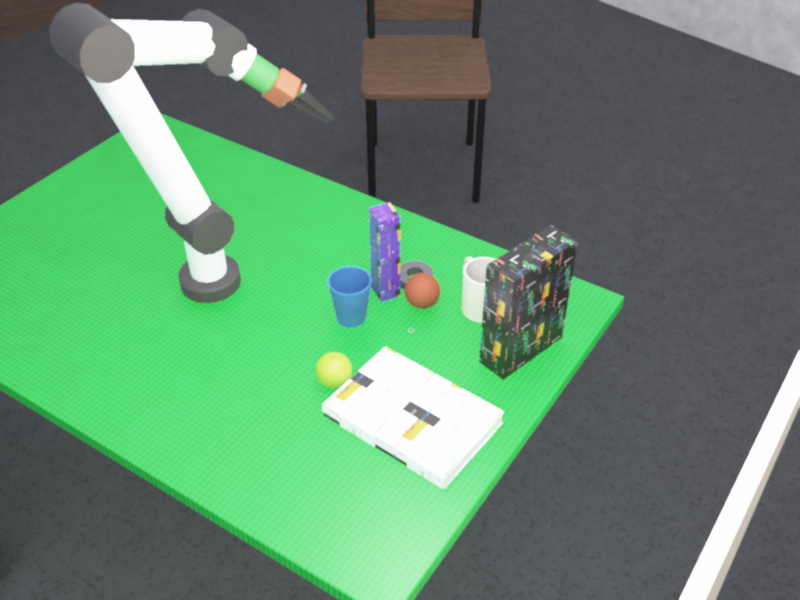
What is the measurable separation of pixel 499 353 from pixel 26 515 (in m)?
1.503

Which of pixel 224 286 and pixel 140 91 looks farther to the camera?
pixel 224 286

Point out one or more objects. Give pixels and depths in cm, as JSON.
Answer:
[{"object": "box", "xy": [526, 300], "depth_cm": 150.5}]

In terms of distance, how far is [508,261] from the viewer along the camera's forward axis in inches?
58.38

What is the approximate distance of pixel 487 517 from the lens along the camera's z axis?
2.422 m

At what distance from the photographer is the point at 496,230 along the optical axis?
3308mm

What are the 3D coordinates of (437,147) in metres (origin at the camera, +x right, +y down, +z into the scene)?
(0.148, -0.604, 3.700)

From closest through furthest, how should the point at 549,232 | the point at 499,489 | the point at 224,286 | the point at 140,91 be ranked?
the point at 140,91
the point at 549,232
the point at 224,286
the point at 499,489

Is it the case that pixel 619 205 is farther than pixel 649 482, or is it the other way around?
pixel 619 205

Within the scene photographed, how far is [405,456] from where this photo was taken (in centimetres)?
144.7

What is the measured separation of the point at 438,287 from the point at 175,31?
62.7cm

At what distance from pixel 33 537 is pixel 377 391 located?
1.307 metres

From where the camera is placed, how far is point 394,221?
1629mm

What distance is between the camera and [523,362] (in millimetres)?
1615

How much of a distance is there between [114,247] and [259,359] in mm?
448

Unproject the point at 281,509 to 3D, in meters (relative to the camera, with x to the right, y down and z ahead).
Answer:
(-0.178, 0.315, 1.404)

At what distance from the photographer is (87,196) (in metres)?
1.992

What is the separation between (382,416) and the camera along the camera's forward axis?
4.930 ft
